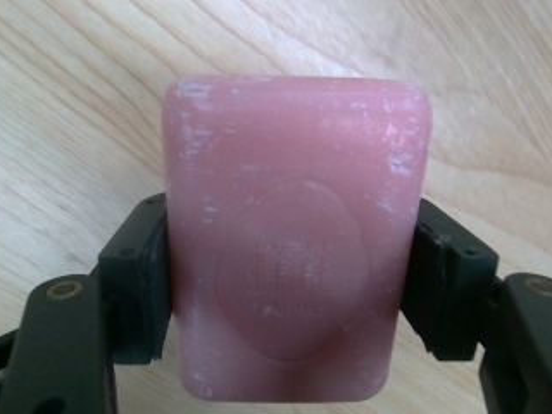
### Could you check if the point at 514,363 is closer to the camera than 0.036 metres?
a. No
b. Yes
a

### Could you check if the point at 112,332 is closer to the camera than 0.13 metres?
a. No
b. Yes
b

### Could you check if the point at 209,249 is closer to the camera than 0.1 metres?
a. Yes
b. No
a

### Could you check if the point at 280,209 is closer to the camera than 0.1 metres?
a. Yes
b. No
a

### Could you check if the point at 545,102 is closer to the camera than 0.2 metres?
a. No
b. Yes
b

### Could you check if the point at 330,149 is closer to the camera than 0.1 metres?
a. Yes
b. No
a

